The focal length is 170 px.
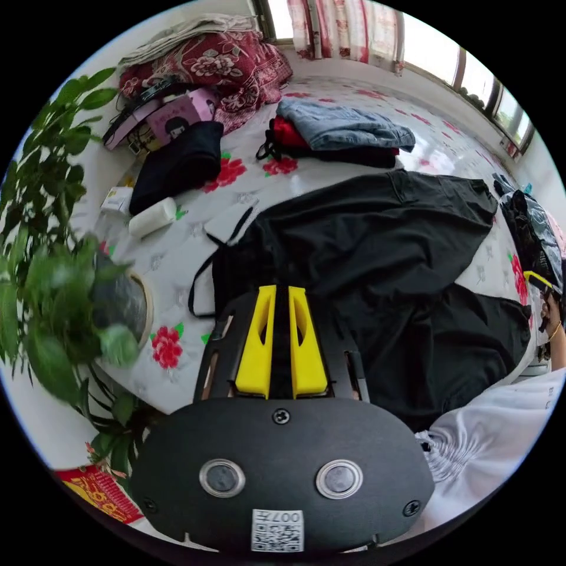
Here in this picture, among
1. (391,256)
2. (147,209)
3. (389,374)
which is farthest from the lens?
(147,209)

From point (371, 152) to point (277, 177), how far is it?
243 millimetres

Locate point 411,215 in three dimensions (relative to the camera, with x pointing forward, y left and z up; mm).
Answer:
(256, -254, 145)

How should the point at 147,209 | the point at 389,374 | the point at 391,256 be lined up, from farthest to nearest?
the point at 147,209
the point at 391,256
the point at 389,374

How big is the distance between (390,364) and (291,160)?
1.533ft

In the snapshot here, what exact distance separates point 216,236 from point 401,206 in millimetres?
373

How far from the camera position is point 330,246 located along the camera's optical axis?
0.818ft

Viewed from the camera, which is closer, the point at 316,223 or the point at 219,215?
the point at 316,223

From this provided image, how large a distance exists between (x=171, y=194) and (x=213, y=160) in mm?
148

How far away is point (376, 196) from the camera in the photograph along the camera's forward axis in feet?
0.87

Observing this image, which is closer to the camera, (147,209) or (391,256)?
(391,256)

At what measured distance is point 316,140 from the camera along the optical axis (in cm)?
25.5

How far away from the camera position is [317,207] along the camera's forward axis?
268mm

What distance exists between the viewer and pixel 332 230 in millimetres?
257

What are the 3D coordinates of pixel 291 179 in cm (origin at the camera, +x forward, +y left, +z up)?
(31.7, -1.5, 23.6)

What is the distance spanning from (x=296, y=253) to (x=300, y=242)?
0.060 feet

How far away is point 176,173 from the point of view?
282 millimetres

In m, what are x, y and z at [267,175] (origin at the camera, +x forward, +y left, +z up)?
(0.327, 0.039, 0.256)

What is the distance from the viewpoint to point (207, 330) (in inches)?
10.08

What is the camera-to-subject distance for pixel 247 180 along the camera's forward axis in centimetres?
32.9

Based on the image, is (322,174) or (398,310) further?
(322,174)

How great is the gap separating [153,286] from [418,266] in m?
0.53

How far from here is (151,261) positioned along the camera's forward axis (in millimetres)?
307
